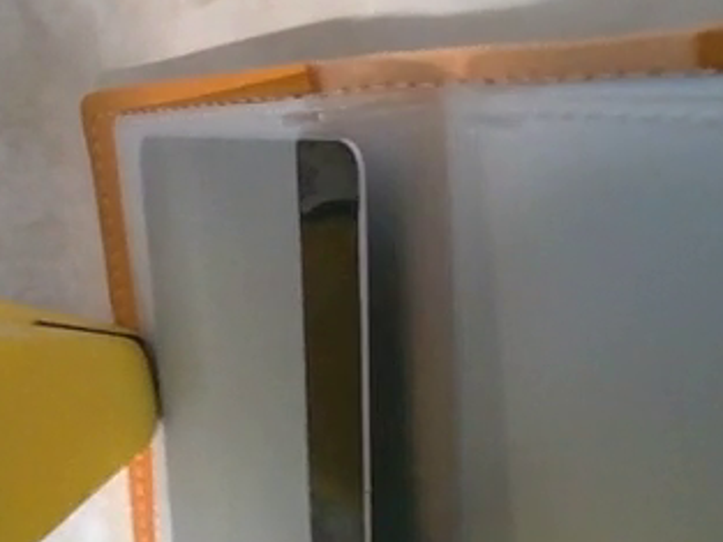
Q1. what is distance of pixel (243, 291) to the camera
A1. approx. 11.1 cm

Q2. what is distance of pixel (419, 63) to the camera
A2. approx. 9.1 cm

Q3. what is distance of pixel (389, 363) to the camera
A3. approx. 9.2 cm

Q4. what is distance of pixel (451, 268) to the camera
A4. approx. 8.4 cm

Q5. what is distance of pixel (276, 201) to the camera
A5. approx. 10.2 cm

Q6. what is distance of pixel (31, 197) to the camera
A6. approx. 16.7 cm

